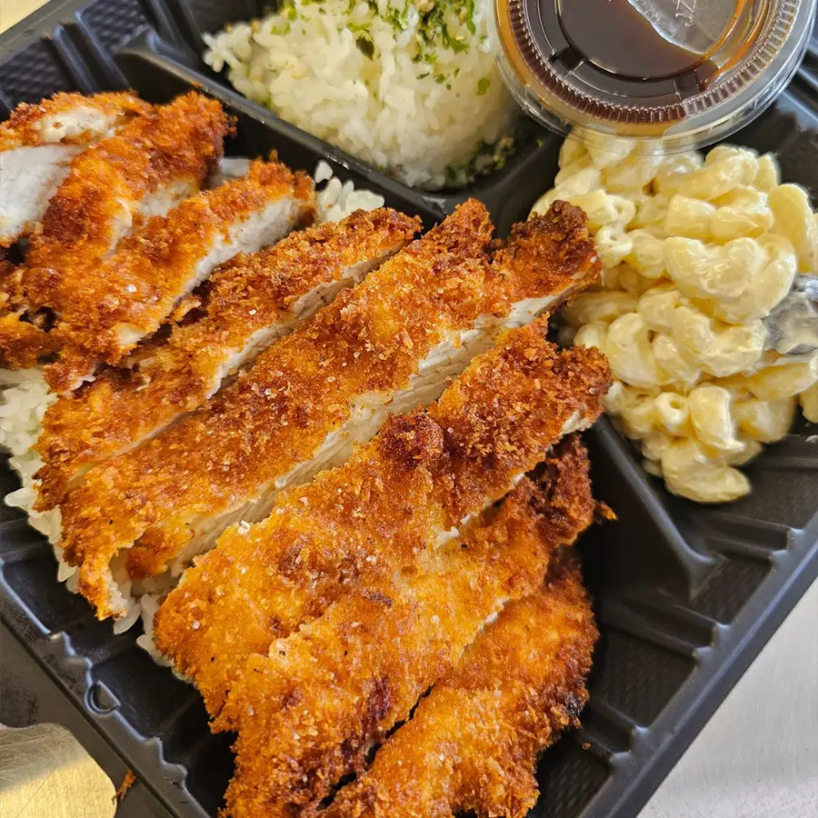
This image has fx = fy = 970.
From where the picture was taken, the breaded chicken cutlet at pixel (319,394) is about 21.9 cm away.
